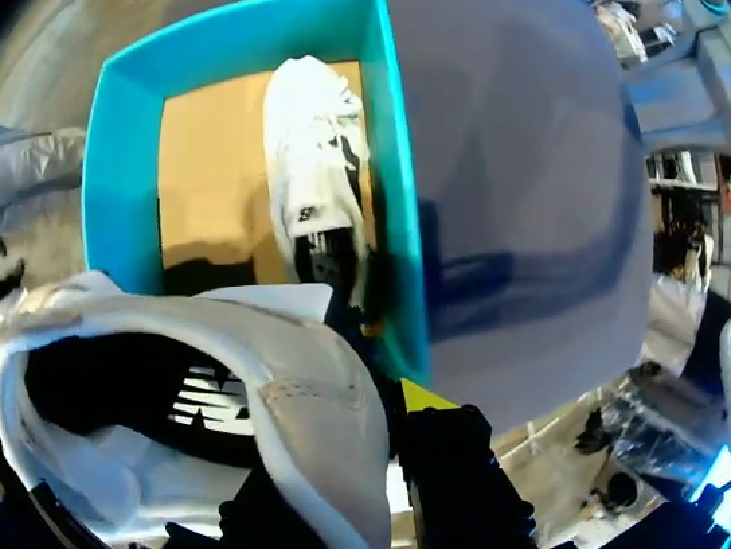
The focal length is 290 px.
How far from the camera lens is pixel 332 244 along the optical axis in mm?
278

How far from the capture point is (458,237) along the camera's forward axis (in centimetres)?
34.6

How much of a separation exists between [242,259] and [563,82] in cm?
59.2

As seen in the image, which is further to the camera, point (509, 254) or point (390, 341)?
point (509, 254)

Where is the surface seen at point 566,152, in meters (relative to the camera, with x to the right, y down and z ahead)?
(0.324, -0.198, 0.345)

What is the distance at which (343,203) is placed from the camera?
0.226m

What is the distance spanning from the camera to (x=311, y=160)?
0.738 feet

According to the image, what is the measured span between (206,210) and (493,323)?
0.410m

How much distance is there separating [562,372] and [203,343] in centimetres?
54.9

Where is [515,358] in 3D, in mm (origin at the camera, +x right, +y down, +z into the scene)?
(232, 132, 386)

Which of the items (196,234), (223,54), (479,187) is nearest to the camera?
(223,54)

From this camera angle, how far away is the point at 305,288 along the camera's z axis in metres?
0.130

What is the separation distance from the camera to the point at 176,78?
0.758 ft

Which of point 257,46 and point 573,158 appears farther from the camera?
point 573,158

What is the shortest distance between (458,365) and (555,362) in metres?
0.203

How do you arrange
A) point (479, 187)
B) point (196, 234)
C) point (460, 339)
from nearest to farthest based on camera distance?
point (196, 234) → point (479, 187) → point (460, 339)

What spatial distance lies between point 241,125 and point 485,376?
0.482m

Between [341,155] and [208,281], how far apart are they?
0.221 metres

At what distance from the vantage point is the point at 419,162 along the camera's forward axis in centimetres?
32.6

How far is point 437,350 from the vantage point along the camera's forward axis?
1.203 feet

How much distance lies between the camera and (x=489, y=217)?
0.347 metres

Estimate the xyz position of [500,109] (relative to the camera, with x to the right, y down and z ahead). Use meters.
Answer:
(0.192, -0.237, 0.325)
